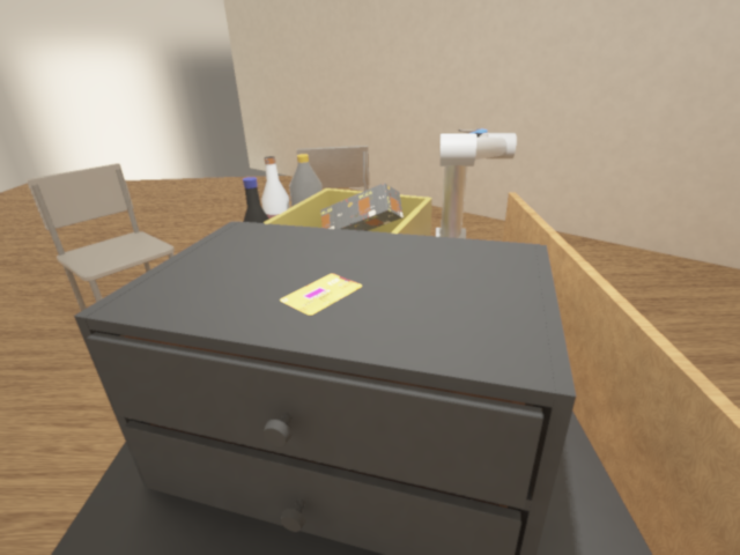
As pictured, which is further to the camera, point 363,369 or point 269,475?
point 269,475

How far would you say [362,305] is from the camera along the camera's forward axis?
0.478 meters

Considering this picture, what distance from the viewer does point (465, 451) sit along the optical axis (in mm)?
386

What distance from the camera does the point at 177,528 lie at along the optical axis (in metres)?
0.549

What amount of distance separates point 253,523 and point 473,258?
1.490ft

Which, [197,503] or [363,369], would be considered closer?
[363,369]

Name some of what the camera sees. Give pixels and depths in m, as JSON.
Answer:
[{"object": "box", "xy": [364, 209], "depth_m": 0.981}, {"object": "card", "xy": [320, 294], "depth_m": 0.503}]

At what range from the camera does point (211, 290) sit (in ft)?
1.709

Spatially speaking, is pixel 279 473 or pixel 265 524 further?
pixel 265 524

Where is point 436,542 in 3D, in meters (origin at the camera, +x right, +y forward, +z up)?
(0.072, 0.459, -0.287)

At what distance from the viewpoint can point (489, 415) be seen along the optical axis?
36.0 cm

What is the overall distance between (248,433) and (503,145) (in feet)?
3.338

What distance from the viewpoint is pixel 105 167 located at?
2.223m

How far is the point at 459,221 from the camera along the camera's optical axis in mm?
1065

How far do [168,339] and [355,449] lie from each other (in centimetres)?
22.8

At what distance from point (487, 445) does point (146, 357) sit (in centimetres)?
35.9

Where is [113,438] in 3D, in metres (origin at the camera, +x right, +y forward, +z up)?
(-1.012, 1.677, -0.637)

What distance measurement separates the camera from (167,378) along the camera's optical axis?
0.462m
